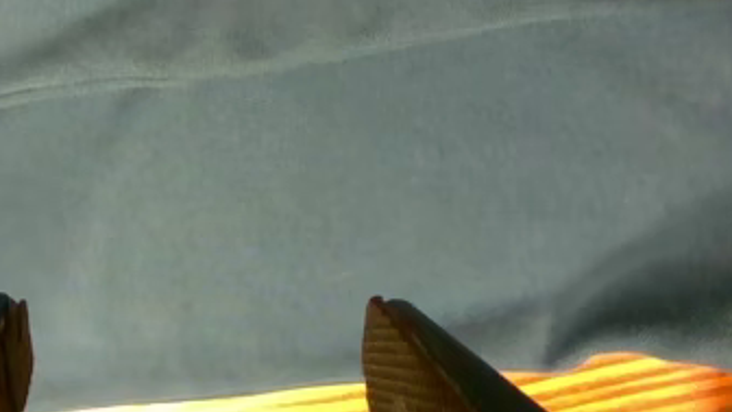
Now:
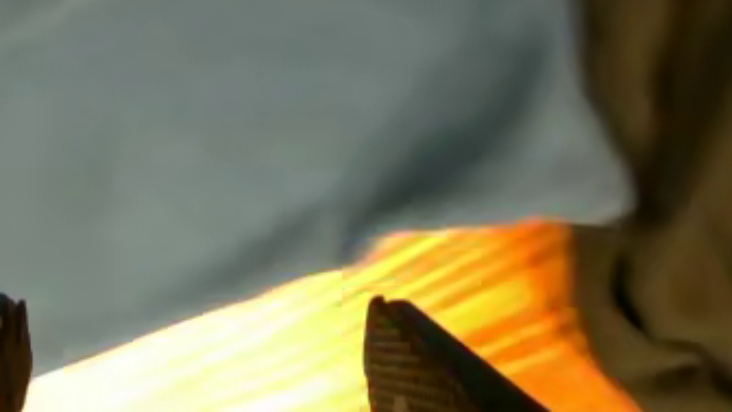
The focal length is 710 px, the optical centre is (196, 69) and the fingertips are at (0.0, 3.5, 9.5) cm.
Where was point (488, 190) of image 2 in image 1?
out of view
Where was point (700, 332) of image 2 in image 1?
out of view
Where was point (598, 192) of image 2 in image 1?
out of view
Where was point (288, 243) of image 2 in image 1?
[495, 330]
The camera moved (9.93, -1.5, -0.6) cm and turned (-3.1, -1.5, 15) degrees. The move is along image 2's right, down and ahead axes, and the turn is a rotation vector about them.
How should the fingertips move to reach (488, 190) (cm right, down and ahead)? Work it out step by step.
Match in image 1: out of view, so can't triangulate
Depth ≈ 23.8 cm
Right of the camera = (x - centre x) · depth / focal length = (488 - 196) · 23.8 / 710 = 9.8 cm
Down from the camera = (y - centre y) · depth / focal length = (190 - 69) · 23.8 / 710 = 4.1 cm
From the fingertips = (right, down, depth) - fingertips = (9.8, 4.1, 23.8) - (0.0, 3.5, 9.5) = (9.8, 0.6, 14.3) cm
Between the fingers? no
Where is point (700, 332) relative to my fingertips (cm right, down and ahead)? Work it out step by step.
Match in image 1: out of view, so can't triangulate
Depth ≈ 23.4 cm
Right of the camera ≈ 16.9 cm
Down from the camera ≈ 8.8 cm
From the fingertips = (right, down, depth) - fingertips = (16.9, 8.8, 23.4) - (0.0, 3.5, 9.5) = (16.9, 5.3, 13.9) cm
Between the fingers? no
